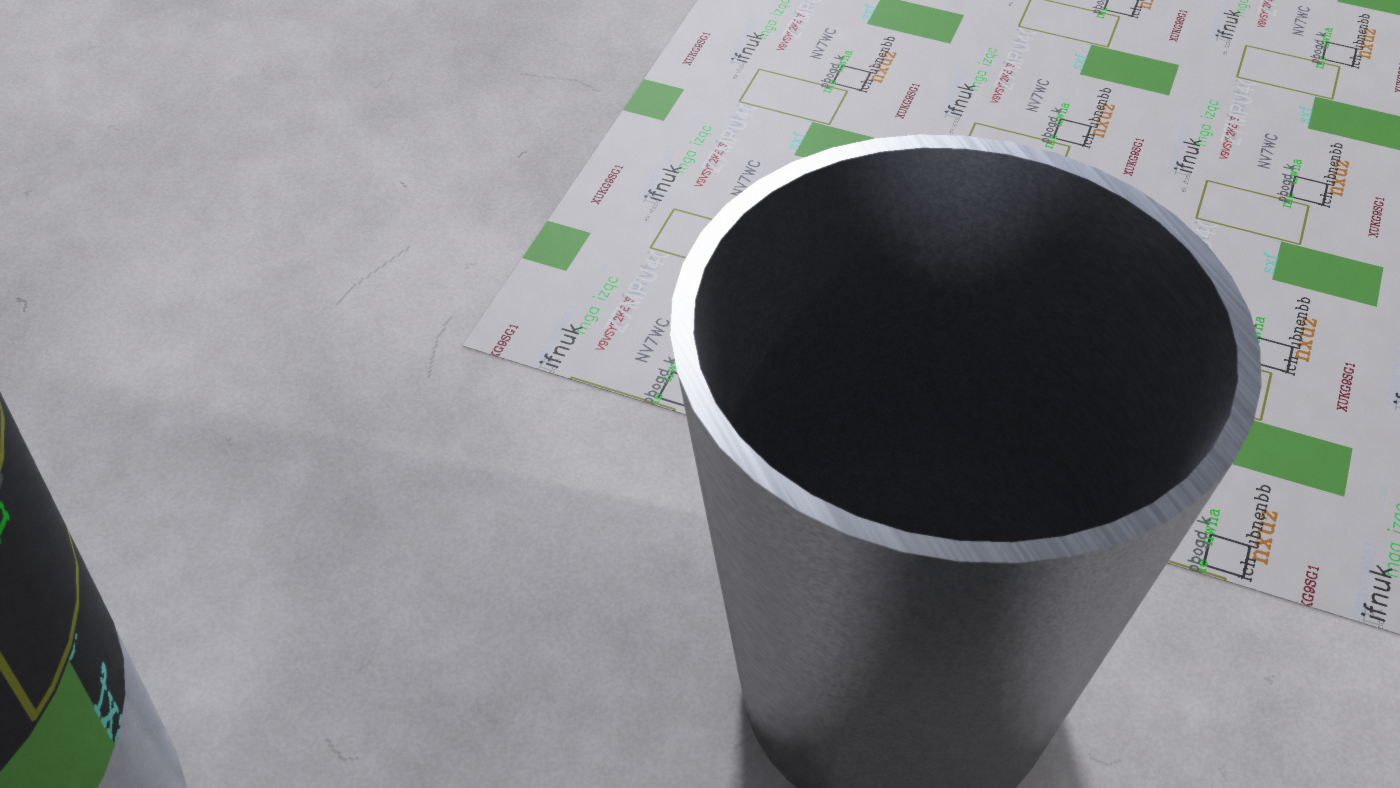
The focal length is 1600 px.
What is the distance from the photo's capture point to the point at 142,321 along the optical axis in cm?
34.2

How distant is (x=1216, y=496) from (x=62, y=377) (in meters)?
0.23

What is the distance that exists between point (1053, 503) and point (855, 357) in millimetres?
42

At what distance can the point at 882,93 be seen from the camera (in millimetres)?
394

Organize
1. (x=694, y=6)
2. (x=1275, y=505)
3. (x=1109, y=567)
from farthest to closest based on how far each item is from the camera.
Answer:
(x=694, y=6), (x=1275, y=505), (x=1109, y=567)

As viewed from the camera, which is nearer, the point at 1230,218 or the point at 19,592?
the point at 19,592

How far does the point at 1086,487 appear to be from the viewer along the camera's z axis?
259 millimetres

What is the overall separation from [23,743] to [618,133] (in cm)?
21.8

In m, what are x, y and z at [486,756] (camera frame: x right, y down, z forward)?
(-0.037, 0.062, 0.275)

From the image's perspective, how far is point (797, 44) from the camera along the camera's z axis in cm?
40.7

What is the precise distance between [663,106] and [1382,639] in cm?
20.1

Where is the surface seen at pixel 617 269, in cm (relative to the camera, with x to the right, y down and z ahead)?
(-1.8, -2.7, 35.3)

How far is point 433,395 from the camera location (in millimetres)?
329

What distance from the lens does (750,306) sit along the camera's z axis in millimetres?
240

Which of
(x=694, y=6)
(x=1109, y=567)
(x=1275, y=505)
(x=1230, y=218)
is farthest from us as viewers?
(x=694, y=6)

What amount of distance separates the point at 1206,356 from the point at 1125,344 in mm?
21

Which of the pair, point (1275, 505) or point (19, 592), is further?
point (1275, 505)

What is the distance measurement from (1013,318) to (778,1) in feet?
0.62

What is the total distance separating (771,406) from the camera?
25.8cm

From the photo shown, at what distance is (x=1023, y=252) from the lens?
247mm

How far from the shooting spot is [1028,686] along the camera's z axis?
0.732ft

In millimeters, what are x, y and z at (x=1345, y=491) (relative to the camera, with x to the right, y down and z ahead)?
(126, 19, 313)
